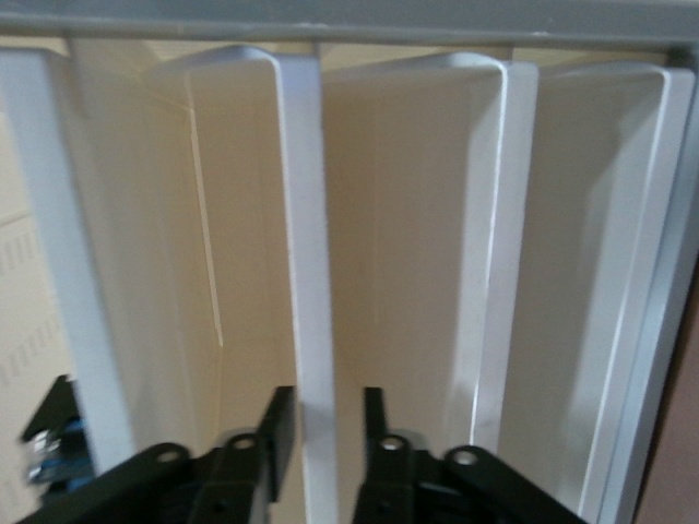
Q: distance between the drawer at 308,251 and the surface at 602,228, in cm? 13.7 centimeters or so.
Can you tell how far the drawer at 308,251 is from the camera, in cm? The camera is 12.5 centimeters from the drawer at 308,251.
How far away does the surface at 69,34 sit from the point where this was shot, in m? 0.106 meters.
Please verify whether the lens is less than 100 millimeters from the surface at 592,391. No.
